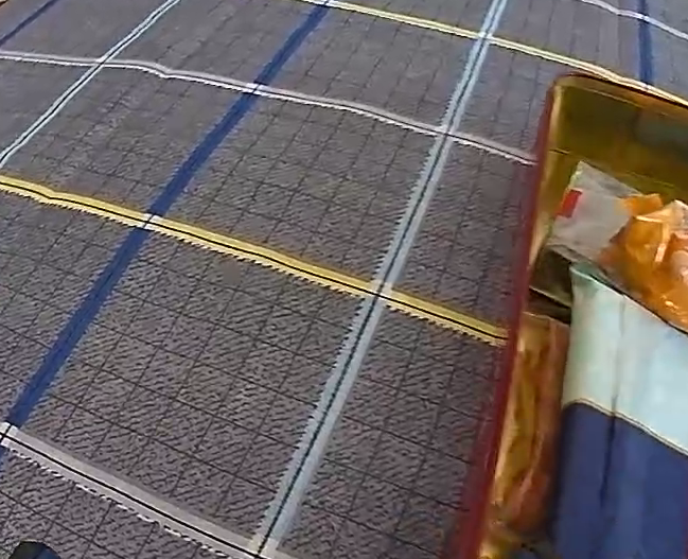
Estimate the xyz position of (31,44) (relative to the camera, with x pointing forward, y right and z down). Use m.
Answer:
(0.390, -0.207, -0.168)

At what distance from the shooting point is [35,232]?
27.3cm

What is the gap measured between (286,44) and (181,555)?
0.967 ft

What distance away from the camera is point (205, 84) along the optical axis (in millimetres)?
345

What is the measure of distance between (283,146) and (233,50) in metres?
0.101

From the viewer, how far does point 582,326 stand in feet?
0.650

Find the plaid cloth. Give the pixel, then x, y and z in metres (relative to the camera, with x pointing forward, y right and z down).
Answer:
(134, 250), at (0.265, -0.088, -0.013)

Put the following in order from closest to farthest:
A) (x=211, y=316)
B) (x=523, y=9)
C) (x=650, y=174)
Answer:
1. (x=211, y=316)
2. (x=650, y=174)
3. (x=523, y=9)

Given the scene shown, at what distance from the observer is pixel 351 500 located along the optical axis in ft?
0.655

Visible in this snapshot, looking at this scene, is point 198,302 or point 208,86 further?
point 208,86

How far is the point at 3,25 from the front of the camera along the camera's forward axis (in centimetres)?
41.3

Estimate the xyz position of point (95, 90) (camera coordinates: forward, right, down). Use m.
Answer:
(0.343, -0.138, -0.112)

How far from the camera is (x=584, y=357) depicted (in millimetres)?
190

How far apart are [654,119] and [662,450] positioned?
167 mm

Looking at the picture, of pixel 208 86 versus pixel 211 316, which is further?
pixel 208 86

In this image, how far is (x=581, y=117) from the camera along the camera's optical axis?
0.289 metres

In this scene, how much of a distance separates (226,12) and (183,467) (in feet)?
1.019

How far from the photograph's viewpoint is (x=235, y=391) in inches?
8.83
